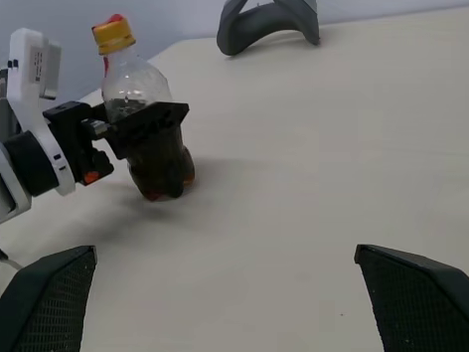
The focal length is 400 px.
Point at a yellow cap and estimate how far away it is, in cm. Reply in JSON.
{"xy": [113, 36], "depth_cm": 30.4}
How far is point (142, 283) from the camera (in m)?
0.289
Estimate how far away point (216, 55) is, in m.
0.678
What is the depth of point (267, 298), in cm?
24.3
